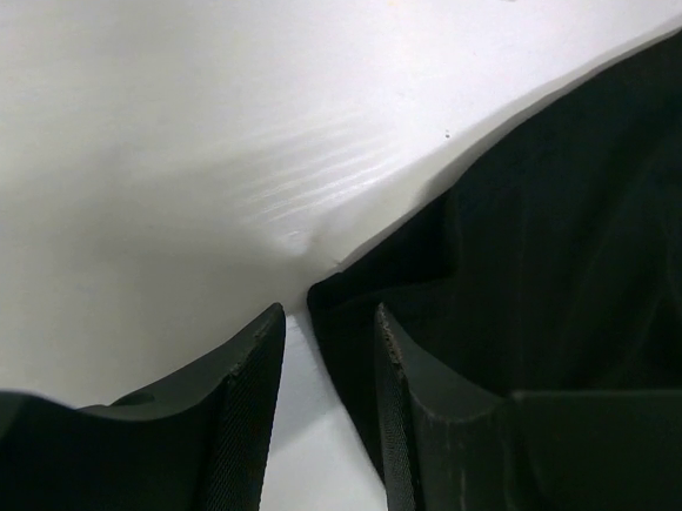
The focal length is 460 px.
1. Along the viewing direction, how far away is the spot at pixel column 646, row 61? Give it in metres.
0.228 m.
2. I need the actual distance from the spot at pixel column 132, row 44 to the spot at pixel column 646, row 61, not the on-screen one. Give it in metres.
0.239 m.
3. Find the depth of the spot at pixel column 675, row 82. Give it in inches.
9.7 in.
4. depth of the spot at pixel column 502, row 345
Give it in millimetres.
206 mm.
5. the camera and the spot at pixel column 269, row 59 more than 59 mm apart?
Yep.
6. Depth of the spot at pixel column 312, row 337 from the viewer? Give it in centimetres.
15.9 cm.
